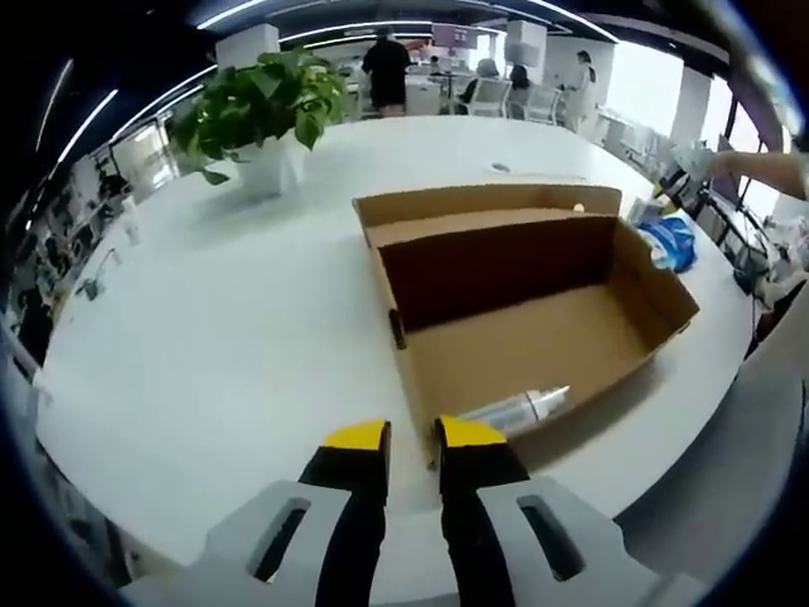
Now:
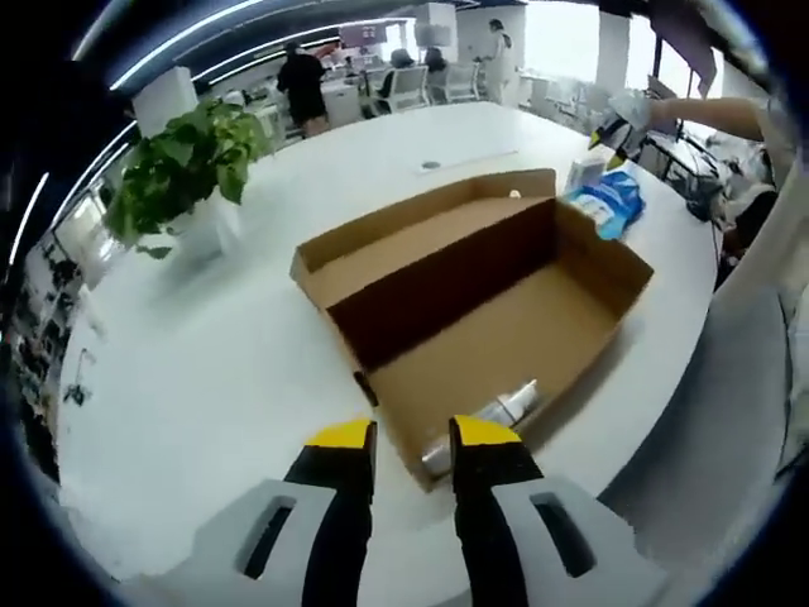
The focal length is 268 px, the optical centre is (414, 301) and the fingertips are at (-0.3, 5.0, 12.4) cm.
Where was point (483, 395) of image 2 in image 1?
[512, 387]
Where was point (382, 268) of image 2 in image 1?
[441, 229]
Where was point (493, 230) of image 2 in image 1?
[554, 228]
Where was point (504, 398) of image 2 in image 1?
[534, 396]
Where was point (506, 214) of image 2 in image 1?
[568, 215]
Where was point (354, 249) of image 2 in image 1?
[412, 218]
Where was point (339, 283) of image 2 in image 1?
[394, 234]
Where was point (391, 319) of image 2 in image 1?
[438, 283]
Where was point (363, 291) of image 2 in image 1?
[419, 241]
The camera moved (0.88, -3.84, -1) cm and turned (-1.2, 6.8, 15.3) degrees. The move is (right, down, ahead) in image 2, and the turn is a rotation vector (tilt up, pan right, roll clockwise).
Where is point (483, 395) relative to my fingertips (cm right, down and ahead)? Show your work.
Same point in image 1: (512, 387)
Lens distortion: small
With the camera's turn undone = (512, 387) rotated by (1.2, -6.8, -15.3) degrees = (495, 354)
Parallax in y = 354 - 395 = -41 px
Pixels from centre = 354 - 301 = 53 px
Depth = (focal length * move down - pixels from centre * move ahead) / parallax = (268 * (-3.84) - 53 * (-1)) / (-41) = (-1029.12 - (-53)) / (-41) = -976.12 / (-41) = 23.8 cm
Right of the camera ≈ 6.6 cm
Down from the camera ≈ 8.9 cm
From the fingertips = (right, down, depth) - fingertips = (6.6, 8.9, 23.8) - (-0.3, 5.0, 12.4) = (6.9, 3.9, 11.4) cm
Between the fingers? no
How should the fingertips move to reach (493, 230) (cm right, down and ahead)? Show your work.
Same point in image 1: (554, 228)
Lens distortion: too large to triangulate
Depth ≈ 25.4 cm
Right of the camera ≈ 8.0 cm
Down from the camera ≈ -7.1 cm
From the fingertips = (right, down, depth) - fingertips = (8.0, -7.1, 25.4) - (-0.3, 5.0, 12.4) = (8.3, -12.1, 13.0) cm
Between the fingers? no
